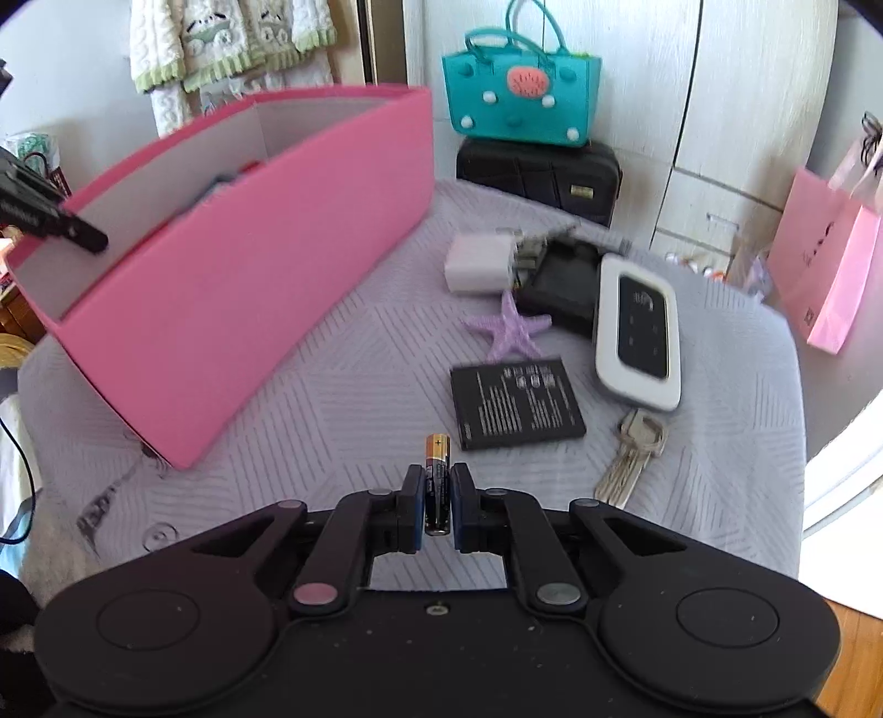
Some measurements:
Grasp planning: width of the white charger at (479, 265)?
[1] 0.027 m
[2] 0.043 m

[2] 0.043 m

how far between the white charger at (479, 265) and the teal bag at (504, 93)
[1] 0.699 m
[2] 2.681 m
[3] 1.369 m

[1] 0.699 m

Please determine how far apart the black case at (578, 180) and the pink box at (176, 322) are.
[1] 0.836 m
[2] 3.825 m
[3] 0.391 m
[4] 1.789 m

[1] 0.836 m

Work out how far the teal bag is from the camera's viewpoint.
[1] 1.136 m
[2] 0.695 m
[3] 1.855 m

[2] 0.695 m

